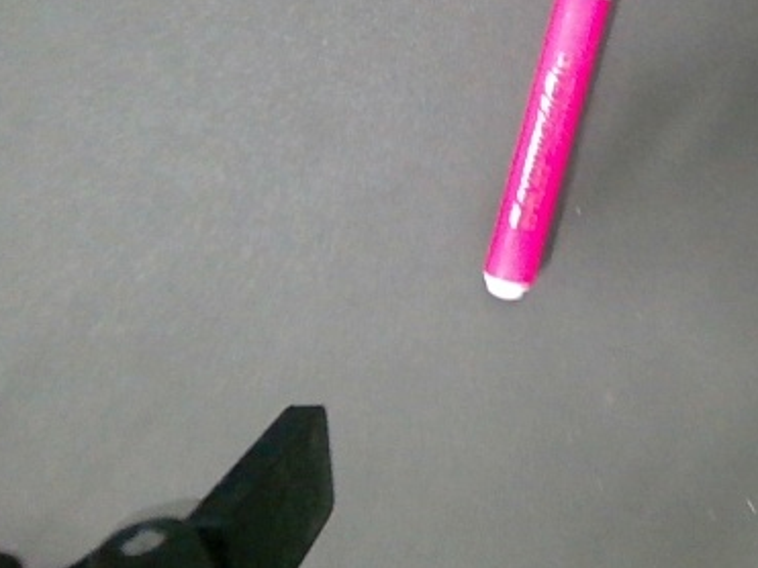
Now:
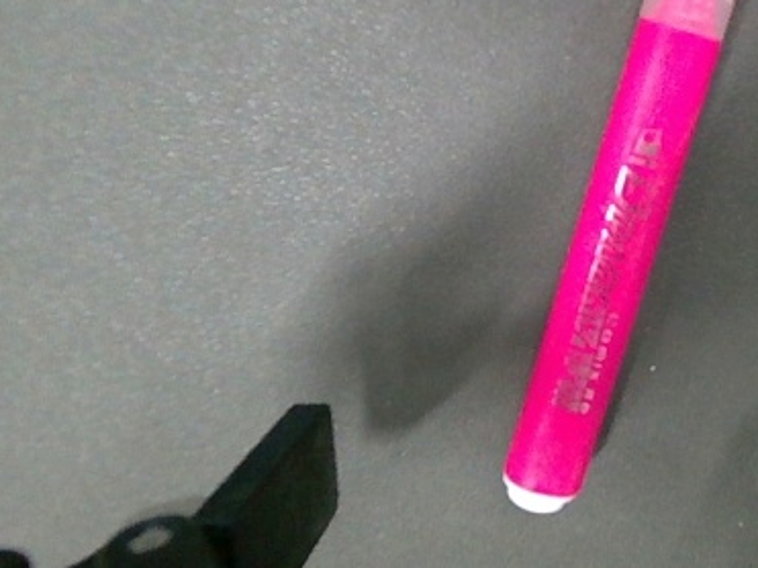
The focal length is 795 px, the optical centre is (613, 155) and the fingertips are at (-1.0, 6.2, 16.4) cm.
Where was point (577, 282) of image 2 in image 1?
[525, 146]
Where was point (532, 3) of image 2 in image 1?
out of view
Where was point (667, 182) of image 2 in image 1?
[580, 86]
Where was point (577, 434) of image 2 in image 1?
[531, 244]
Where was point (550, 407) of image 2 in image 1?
[512, 225]
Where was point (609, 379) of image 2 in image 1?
[549, 209]
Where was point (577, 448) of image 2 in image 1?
[529, 251]
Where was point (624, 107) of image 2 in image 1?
[551, 39]
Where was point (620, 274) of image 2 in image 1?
[551, 142]
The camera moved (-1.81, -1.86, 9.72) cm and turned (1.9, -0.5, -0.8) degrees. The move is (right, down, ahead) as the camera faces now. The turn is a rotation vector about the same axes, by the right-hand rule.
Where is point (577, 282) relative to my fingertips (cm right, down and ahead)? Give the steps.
In image 1: (525, 146)
Lens distortion: small
With the camera's turn undone = (525, 146) rotated by (-1.9, 0.5, 0.8) degrees = (532, 171)
Disparity in y = 171 - 282 = -111 px
Pixels from centre = 171 - 155 = 16 px
Depth = (focal length * move down - pixels from centre * move ahead) / disparity = (795 * (-1.86) - 16 * 9.72) / (-111) = (-1478.7 - 155.52) / (-111) = -1634.22 / (-111) = 14.7 cm
Right of the camera = (x - centre x) * depth / focal length = (577 - 613) * 14.7 / 795 = -0.7 cm
Down from the camera = (y - centre y) * depth / focal length = (282 - 155) * 14.7 / 795 = 2.3 cm
From the fingertips = (right, down, depth) - fingertips = (-0.7, 2.3, 14.7) - (-1.0, 6.2, 16.4) = (0.3, -3.9, -1.7) cm
Between the fingers? no
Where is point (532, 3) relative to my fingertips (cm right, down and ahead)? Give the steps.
In image 1: out of view, so can't triangulate
Depth by eye ~ 14.8 cm
Right of the camera = (x - centre x) * depth / focal length = (532 - 613) * 14.8 / 795 = -1.5 cm
Down from the camera = (y - centre y) * depth / focal length = (3 - 155) * 14.8 / 795 = -2.8 cm
From the fingertips = (right, down, depth) - fingertips = (-1.5, -2.8, 14.8) - (-1.0, 6.2, 16.4) = (-0.5, -9.0, -1.6) cm
Between the fingers? no
